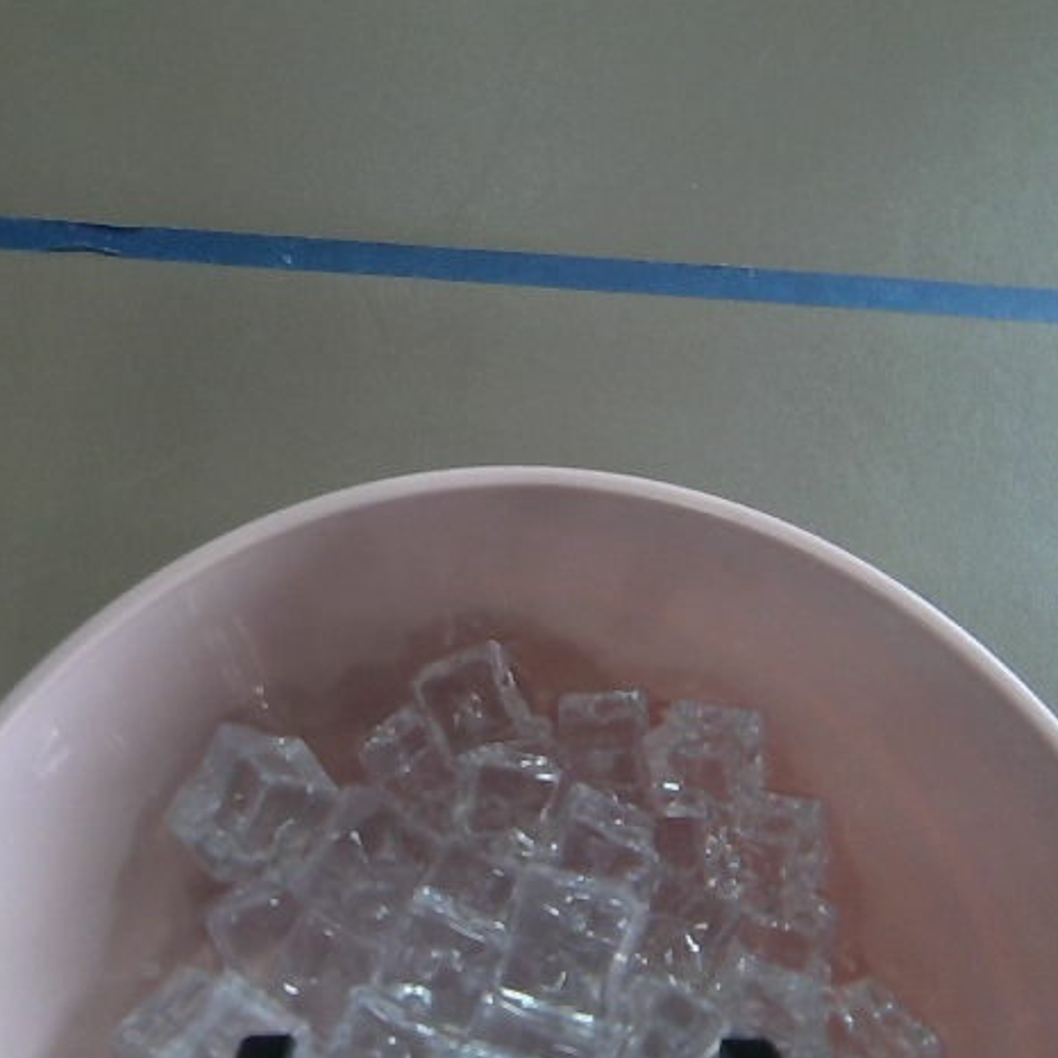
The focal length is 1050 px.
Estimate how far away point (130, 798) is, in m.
0.195
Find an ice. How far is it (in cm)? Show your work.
Position in the image: (248, 811)
Edges: (195, 853), (303, 745)
Span in the image = √((303 − 195)² + (853 − 745)²) = 153 px
Actual span ≈ 2.9 cm
Depth = focal length × actual span ÷ span in the image = 1050 × 2.9 ÷ 153 = 19.9 cm
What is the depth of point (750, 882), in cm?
20.8
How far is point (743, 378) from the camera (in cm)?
28.2
